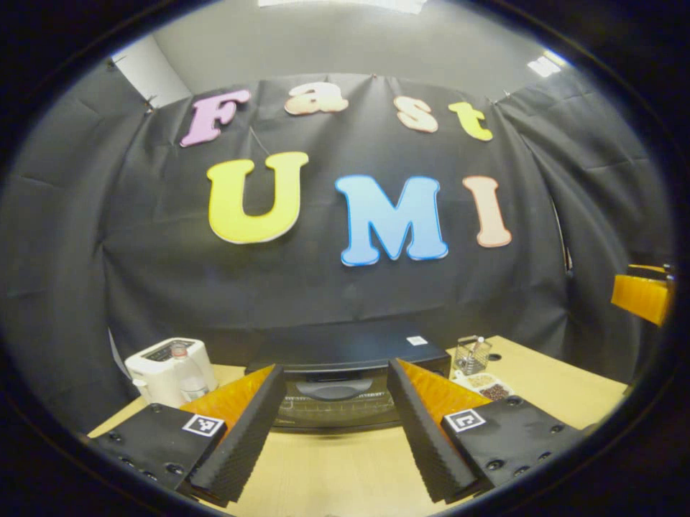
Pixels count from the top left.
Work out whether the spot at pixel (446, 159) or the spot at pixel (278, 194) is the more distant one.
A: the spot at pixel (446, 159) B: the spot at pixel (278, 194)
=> A
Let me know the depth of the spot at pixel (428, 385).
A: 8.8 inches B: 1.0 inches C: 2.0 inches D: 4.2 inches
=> D
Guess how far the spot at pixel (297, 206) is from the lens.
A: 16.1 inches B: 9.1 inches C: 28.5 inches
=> C
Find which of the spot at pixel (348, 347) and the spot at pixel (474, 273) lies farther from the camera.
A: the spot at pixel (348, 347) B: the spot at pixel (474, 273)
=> B
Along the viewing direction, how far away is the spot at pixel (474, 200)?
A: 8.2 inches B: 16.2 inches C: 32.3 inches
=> C
